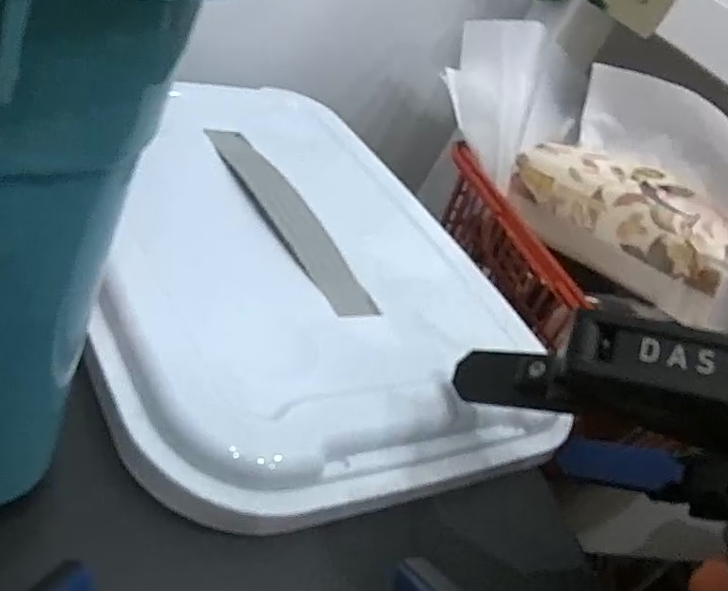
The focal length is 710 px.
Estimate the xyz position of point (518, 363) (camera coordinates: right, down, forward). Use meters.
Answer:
(0.045, 0.019, 0.201)

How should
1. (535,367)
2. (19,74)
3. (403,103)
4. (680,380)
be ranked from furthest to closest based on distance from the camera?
1. (403,103)
2. (535,367)
3. (680,380)
4. (19,74)

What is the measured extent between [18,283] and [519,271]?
258 mm

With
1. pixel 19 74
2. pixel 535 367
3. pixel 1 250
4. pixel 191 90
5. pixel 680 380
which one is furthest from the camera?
pixel 191 90

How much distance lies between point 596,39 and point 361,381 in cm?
29.5

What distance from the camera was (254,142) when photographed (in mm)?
314

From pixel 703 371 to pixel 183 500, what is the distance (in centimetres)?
13.7

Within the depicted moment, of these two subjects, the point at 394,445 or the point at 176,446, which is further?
the point at 394,445

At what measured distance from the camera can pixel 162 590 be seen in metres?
0.153

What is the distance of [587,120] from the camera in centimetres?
34.9

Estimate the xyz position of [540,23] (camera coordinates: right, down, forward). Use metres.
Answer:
(0.106, -0.159, 0.379)

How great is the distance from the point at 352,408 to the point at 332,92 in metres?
0.275

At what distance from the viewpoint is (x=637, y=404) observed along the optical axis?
176mm

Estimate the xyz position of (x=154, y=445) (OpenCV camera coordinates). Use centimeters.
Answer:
(-5.4, 3.8, 17.3)

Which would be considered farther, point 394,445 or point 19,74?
point 394,445

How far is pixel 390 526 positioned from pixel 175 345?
3.26 inches

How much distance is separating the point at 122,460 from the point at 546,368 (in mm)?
119

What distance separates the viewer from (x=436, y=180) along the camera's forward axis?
461 millimetres

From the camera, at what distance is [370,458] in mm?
199

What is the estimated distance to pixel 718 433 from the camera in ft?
0.567

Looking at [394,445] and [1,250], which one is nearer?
[1,250]

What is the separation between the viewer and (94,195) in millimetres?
105

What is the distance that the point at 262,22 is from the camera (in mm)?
376
